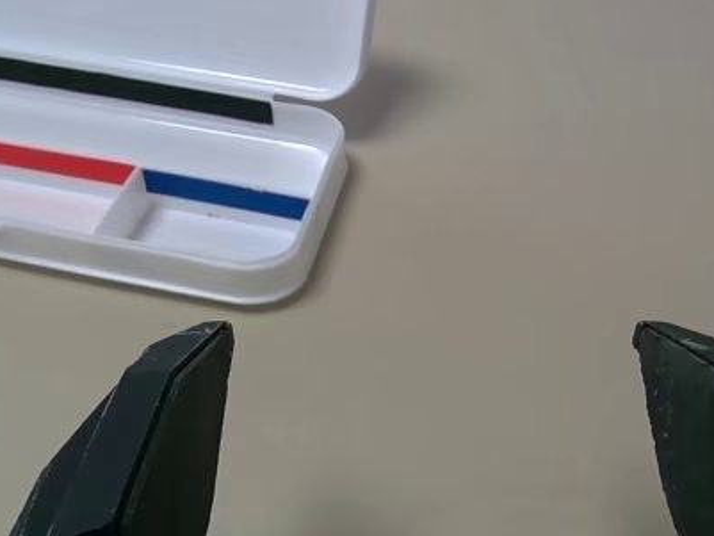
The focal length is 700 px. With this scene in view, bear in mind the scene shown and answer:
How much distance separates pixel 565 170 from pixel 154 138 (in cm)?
15.0

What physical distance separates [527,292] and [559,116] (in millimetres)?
101

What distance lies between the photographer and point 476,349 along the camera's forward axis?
0.196 meters

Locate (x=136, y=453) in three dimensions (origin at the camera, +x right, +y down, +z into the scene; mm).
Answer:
(-27, 22, 84)

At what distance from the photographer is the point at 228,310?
203 millimetres

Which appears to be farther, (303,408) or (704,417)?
(303,408)

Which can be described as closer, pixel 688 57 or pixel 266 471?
pixel 266 471

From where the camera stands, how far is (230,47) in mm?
264

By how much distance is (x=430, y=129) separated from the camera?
270 mm

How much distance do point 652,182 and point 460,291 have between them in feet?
0.313

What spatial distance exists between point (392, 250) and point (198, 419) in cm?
12.6

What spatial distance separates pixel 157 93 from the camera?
0.887 feet

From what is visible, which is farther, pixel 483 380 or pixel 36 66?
pixel 36 66

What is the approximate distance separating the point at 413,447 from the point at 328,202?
0.090m

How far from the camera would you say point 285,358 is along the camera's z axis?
0.191 meters

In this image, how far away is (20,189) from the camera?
0.243 meters

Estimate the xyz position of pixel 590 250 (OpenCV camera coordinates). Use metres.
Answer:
(0.076, -0.006, 0.227)

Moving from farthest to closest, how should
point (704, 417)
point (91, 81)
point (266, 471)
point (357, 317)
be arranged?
point (91, 81), point (357, 317), point (266, 471), point (704, 417)

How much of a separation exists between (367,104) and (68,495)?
224 mm

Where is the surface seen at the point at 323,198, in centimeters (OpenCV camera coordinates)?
(-1.1, -2.2, 22.4)

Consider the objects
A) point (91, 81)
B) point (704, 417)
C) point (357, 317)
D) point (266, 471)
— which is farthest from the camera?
point (91, 81)

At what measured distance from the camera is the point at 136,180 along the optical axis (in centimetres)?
23.5

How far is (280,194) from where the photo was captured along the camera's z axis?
0.239 meters
